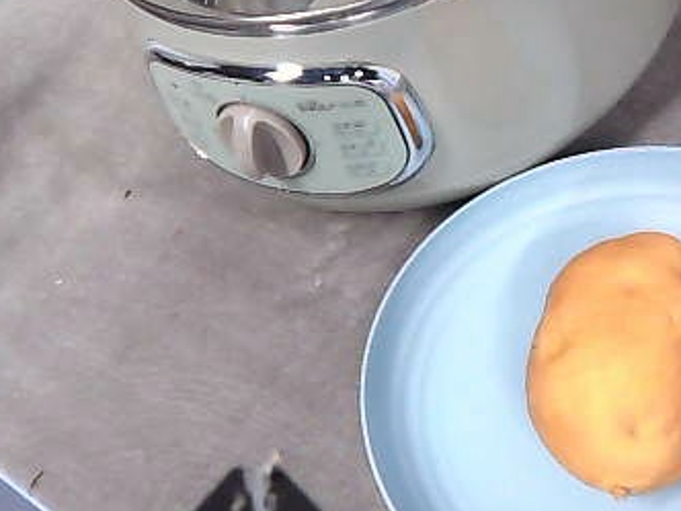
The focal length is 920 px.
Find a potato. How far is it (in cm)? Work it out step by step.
Pixel: (624, 345)
Endpoints: (623, 239), (623, 495)
Span in the image = 495 - 239 = 256 px
Actual span ≈ 8.9 cm
Distance = focal length * actual span / span in the image = 920 * 8.9 / 256 = 32.0 cm
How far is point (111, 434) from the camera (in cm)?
43.3
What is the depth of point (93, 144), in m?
0.522
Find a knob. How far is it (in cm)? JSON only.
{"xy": [265, 142], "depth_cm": 36.3}
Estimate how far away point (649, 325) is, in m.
0.306
